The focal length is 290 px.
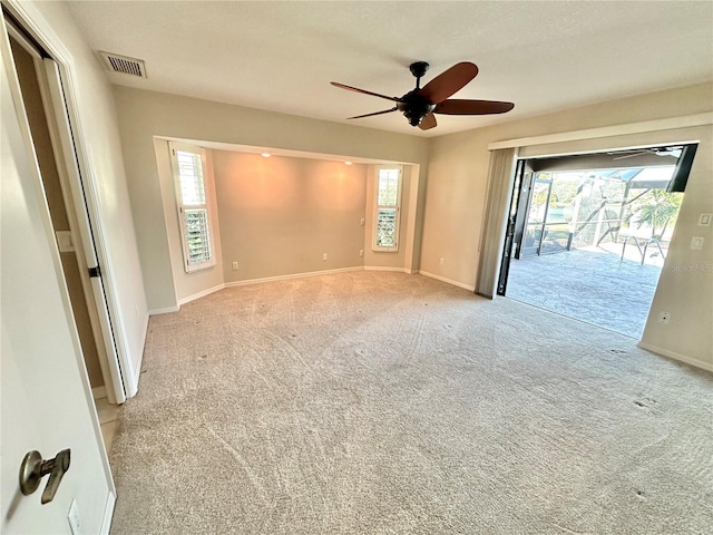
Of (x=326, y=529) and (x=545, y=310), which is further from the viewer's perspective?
(x=545, y=310)

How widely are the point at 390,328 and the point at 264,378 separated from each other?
1515 millimetres

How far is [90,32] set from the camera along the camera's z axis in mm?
1978

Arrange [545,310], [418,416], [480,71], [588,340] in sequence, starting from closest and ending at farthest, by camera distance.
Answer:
[418,416]
[480,71]
[588,340]
[545,310]

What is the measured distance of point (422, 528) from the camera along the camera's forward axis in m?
1.34

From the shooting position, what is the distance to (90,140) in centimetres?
193

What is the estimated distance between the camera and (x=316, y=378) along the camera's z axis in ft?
7.91

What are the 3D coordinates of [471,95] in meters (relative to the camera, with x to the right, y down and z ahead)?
(1.19, -1.78, 3.01)

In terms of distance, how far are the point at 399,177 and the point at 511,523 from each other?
4820 millimetres

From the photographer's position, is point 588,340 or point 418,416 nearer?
point 418,416

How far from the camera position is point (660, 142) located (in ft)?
8.95

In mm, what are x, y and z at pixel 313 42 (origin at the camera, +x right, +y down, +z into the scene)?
(-301, -1577, 2049)

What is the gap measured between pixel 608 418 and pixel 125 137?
4.89 m

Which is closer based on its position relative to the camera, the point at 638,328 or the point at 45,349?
the point at 45,349

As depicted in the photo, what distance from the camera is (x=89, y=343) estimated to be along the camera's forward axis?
79.6 inches

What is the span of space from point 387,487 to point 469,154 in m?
4.41

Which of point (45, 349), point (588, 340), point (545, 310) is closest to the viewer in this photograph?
point (45, 349)

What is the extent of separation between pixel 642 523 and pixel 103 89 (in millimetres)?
4602

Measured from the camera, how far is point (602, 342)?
10.2 ft

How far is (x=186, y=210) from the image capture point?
148 inches

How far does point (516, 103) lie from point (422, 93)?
174cm

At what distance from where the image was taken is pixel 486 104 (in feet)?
7.25

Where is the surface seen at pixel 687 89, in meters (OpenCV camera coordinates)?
(2.92, -1.57, 2.57)
